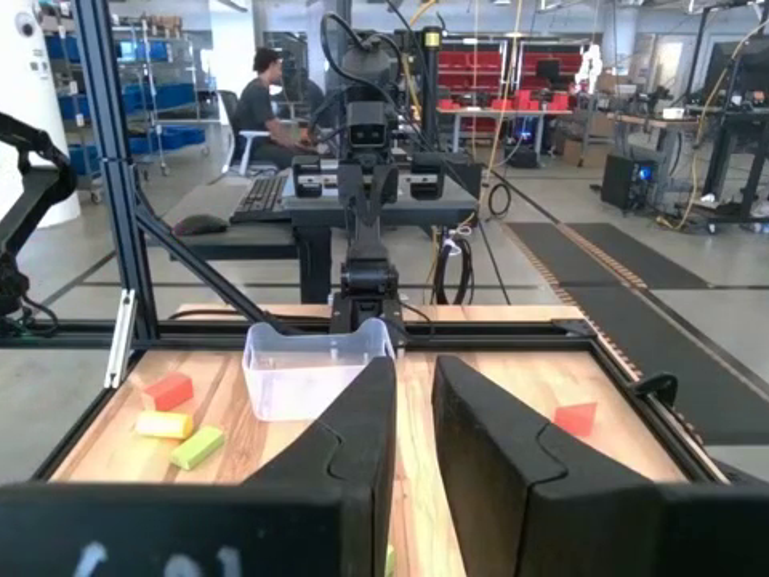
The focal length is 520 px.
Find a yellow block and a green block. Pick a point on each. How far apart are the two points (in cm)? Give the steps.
Yellow block: at (169, 425), depth ≈ 63.1 cm
Green block: at (204, 441), depth ≈ 61.2 cm
Difference in the image plane ≈ 5.1 cm
Depth difference = 63.1 - 61.2 = 1.9 cm
Straight-line distance = √(difference in the image plane² + depth difference²) = √(5.1² + 1.9²) = 5.4 cm
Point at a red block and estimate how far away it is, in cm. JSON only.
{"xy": [172, 390], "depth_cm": 68.6}
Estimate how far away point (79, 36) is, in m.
0.663
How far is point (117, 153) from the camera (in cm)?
71.6
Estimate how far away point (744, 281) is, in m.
3.273
